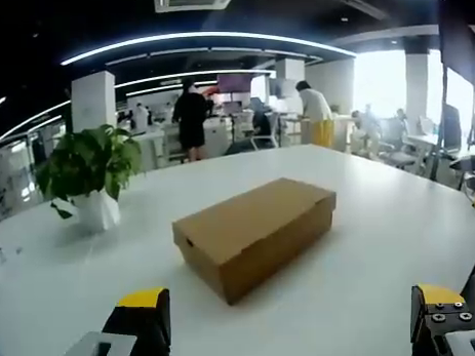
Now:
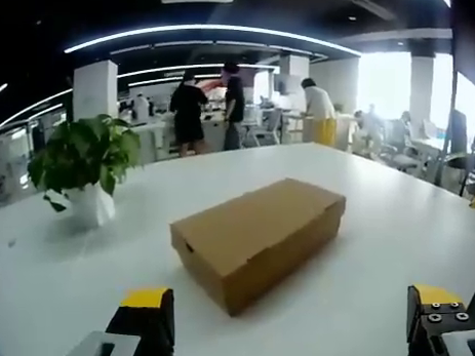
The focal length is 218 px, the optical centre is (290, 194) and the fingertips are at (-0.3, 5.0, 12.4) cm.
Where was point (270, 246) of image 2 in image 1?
[263, 237]
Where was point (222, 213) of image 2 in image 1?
[219, 211]
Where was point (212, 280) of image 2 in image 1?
[211, 271]
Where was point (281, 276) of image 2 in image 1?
[276, 267]
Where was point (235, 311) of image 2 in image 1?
[233, 300]
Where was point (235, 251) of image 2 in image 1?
[230, 243]
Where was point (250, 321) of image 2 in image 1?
[248, 309]
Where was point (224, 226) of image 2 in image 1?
[221, 222]
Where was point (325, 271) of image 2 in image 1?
[319, 262]
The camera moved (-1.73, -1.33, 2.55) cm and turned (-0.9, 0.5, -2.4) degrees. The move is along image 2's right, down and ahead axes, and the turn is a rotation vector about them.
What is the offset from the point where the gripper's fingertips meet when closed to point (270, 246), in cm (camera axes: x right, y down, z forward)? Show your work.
In image 1: (263, 237)
Lens distortion: small
With the camera's turn undone = (263, 237) rotated by (0.9, -0.5, 2.4) degrees = (259, 232)
Shift in y = 232 − 246 = -14 px
Pixels from centre = 232 − 194 = 38 px
Depth = (focal length × move down − pixels from centre × move ahead) / shift = (218 × (-1.33) − 38 × 2.55) / (-14) = (-289.94 − 96.9) / (-14) = -386.84 / (-14) = 27.6 cm
Right of the camera ≈ -2.7 cm
Down from the camera ≈ 6.8 cm
From the fingertips = (right, down, depth) − fingertips = (-2.7, 6.8, 27.6) − (-0.3, 5.0, 12.4) = (-2.4, 1.8, 15.2) cm
Would closing now pinch that exact spot? no
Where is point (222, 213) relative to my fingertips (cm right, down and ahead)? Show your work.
In image 1: (219, 211)
Lens distortion: small
With the camera's turn undone = (219, 211) rotated by (0.9, -0.5, 2.4) degrees = (216, 205)
Shift in y = 205 − 213 = -8 px, too small to triangulate
Estimated depth ≈ 35.5 cm
Right of the camera ≈ -11.7 cm
Down from the camera ≈ 3.3 cm
From the fingertips = (right, down, depth) − fingertips = (-11.7, 3.3, 35.5) − (-0.3, 5.0, 12.4) = (-11.4, -1.7, 23.1) cm
Would closing now pinch that exact spot? no
